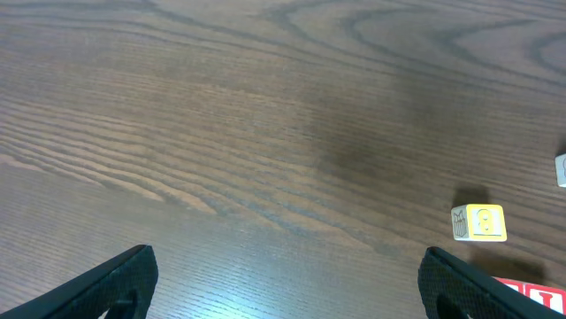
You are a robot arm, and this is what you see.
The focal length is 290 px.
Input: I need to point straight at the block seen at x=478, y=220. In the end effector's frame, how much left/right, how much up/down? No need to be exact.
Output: right by 16 cm, down by 8 cm
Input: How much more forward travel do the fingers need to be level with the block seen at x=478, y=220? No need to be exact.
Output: 12 cm
